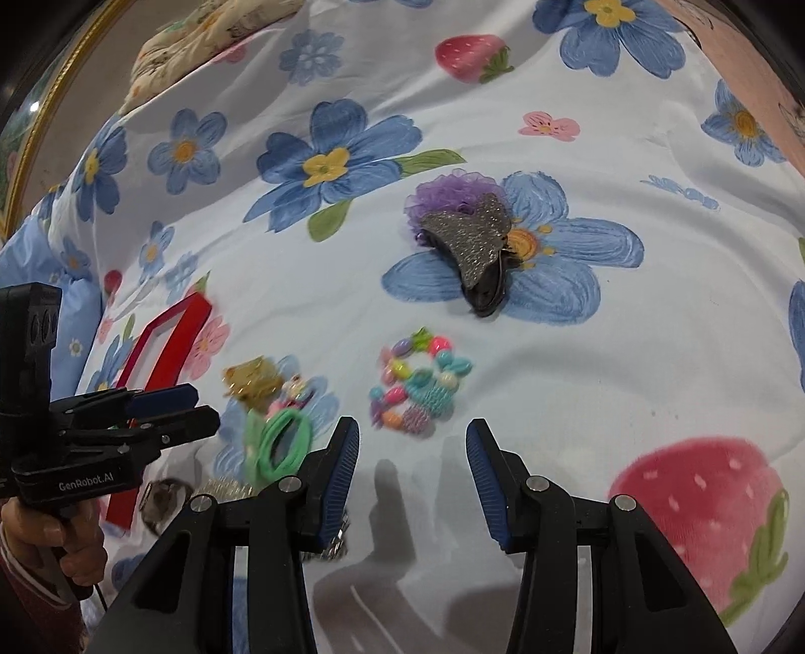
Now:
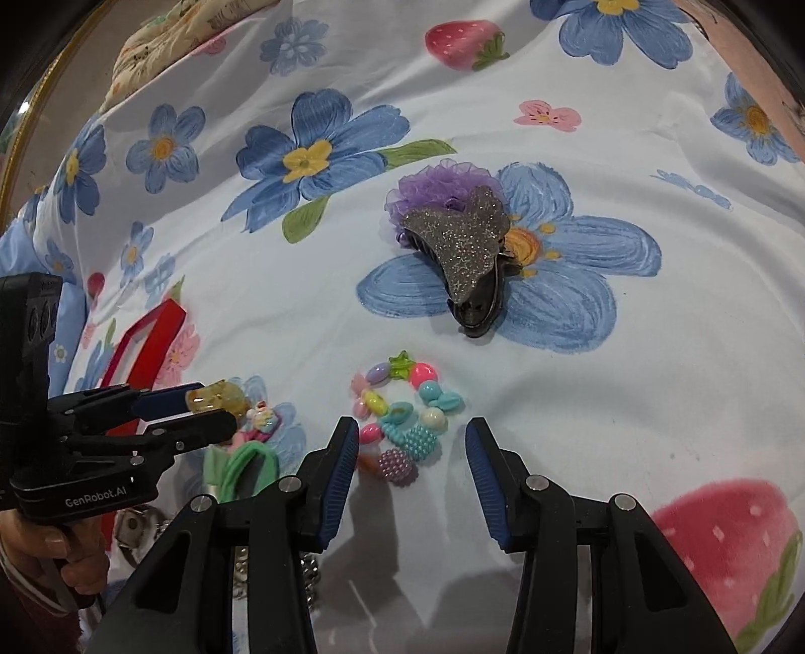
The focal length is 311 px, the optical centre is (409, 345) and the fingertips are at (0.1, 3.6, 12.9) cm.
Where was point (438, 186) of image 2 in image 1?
[450, 193]
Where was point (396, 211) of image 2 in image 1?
[414, 214]
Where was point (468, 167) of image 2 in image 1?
[476, 176]
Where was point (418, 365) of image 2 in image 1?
[436, 338]
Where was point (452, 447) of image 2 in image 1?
[464, 403]
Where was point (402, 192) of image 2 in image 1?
[419, 198]
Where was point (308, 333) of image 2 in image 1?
[338, 317]
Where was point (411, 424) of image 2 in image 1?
[430, 386]
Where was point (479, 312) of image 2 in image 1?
[486, 296]
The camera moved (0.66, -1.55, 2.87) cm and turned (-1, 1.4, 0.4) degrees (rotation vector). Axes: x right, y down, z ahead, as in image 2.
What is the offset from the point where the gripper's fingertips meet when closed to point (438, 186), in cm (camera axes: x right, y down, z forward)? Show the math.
Match in image 1: (450, 193)
Lens distortion: too large to triangulate
Estimated depth ≈ 18.5 cm
Right of the camera ≈ 1.9 cm
Down from the camera ≈ -10.5 cm
From the fingertips = (right, down, depth) − fingertips = (1.9, -10.5, 18.5) − (0.1, 3.6, 12.9) = (1.8, -14.1, 5.6) cm
Between the fingers? no
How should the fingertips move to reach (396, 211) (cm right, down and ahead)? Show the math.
Match in image 1: (414, 214)
Lens distortion: small
Without the rotation = (414, 214) rotated by (1, -1.4, -0.4) degrees = (405, 208)
Disparity in x = 405 − 396 = 9 px, too small to triangulate
Estimated depth ≈ 20.1 cm
Right of the camera ≈ -0.9 cm
Down from the camera ≈ -9.3 cm
From the fingertips = (right, down, depth) − fingertips = (-0.9, -9.3, 20.1) − (0.1, 3.6, 12.9) = (-1.0, -12.9, 7.2) cm
Between the fingers? no
